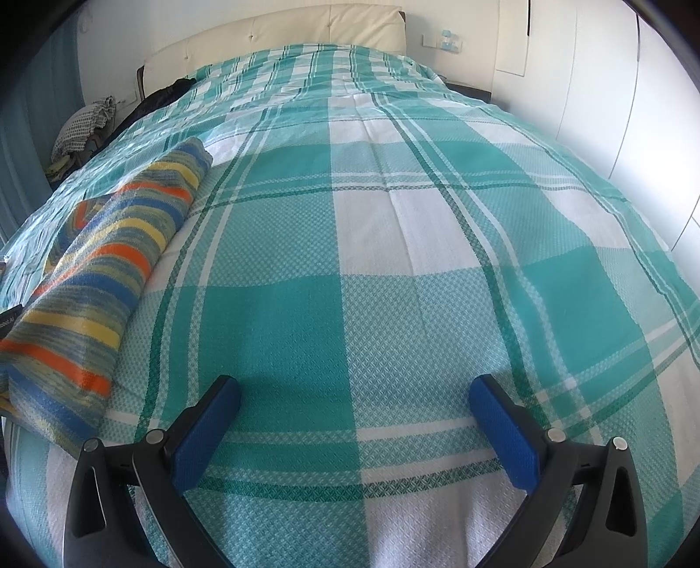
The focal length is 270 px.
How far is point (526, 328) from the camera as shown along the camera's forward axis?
102 millimetres

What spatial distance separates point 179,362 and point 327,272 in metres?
0.080

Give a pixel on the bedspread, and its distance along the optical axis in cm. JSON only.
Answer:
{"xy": [393, 261], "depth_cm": 12.8}

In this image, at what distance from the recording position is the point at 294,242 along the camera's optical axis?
5.41 inches

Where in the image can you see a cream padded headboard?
(280, 31)

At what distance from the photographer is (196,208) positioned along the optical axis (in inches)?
6.67

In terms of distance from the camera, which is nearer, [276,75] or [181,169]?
[181,169]

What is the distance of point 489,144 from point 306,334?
0.871ft

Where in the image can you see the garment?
(101, 271)

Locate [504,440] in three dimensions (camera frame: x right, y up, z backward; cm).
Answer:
(4.7, -4.4, -6.7)

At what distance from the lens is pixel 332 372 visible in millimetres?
97

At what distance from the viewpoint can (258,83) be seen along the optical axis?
808mm

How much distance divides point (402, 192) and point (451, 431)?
0.476 feet

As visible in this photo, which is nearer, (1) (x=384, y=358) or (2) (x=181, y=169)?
(1) (x=384, y=358)

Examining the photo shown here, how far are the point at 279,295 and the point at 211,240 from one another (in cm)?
6.5

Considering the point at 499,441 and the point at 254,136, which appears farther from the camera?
the point at 254,136

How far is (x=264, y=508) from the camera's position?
0.067 metres

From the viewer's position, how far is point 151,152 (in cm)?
29.5

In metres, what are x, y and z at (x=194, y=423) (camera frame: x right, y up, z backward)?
(-0.049, -0.038, -0.066)

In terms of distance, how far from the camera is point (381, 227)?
0.144 meters
